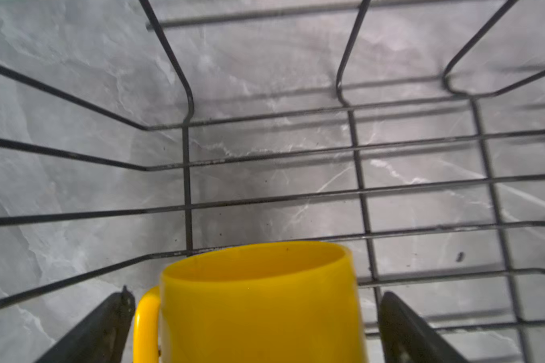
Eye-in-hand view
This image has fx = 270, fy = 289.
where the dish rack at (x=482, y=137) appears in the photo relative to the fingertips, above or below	above
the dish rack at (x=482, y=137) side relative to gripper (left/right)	right
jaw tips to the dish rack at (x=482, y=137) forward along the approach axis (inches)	3.7
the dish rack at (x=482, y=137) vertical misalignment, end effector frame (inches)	up: 0.8
